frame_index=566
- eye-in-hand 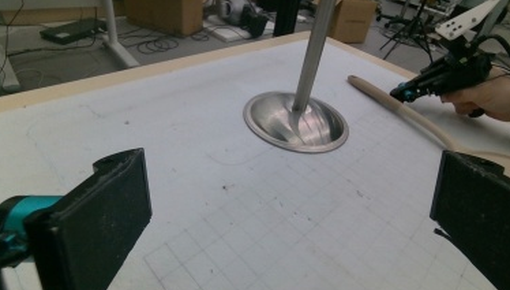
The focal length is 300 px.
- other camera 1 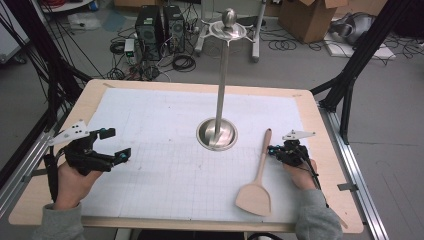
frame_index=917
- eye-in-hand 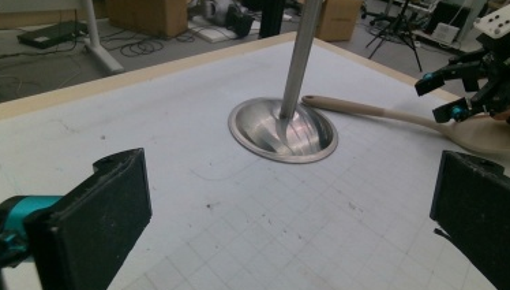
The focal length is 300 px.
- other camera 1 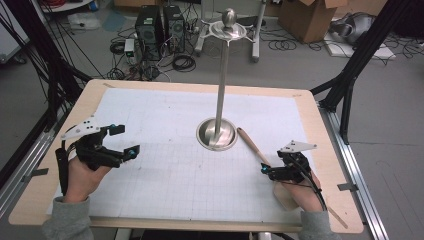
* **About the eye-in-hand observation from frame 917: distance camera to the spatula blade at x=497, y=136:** 411 millimeters.
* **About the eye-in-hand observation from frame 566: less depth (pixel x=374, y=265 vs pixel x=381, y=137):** Pixel x=374, y=265.
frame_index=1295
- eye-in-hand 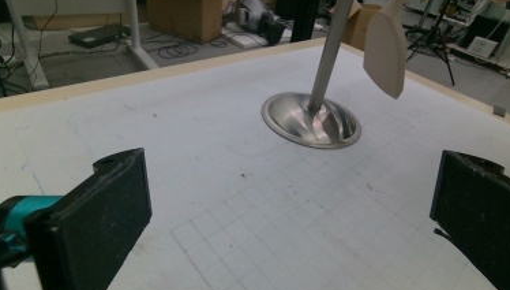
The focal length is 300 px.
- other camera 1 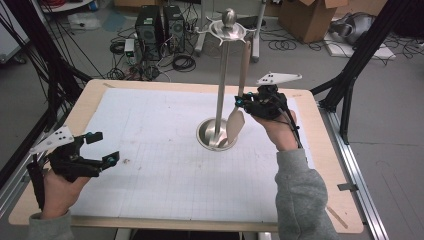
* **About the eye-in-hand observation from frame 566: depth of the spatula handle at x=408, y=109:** 468 millimeters.
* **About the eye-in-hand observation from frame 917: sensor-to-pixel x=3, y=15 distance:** 1951 millimeters.
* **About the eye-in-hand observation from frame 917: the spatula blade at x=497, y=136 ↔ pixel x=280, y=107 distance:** 311 millimeters.
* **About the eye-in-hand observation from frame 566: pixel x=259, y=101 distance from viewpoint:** 437 millimeters.
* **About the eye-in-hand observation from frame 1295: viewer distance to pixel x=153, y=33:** 2411 millimeters.
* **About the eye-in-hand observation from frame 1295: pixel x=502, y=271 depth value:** 70 millimeters.
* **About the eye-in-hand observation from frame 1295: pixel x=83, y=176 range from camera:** 299 millimeters.
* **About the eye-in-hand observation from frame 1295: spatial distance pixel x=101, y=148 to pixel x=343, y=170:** 283 millimeters.
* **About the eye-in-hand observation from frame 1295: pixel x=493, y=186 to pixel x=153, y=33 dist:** 2662 millimeters.
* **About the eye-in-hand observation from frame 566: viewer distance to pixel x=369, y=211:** 305 millimeters.
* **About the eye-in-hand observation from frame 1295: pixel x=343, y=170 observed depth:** 359 millimeters.
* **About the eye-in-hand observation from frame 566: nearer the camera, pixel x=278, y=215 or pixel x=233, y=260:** Pixel x=233, y=260.
